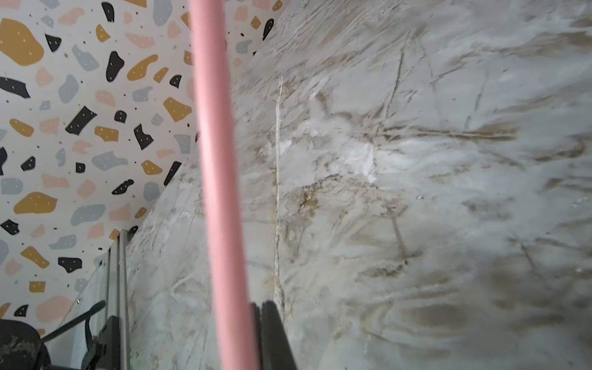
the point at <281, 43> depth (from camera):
17.5 in
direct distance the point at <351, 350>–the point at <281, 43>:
16.3 in
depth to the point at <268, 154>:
12.3 in
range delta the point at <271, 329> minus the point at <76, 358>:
-12.0 in
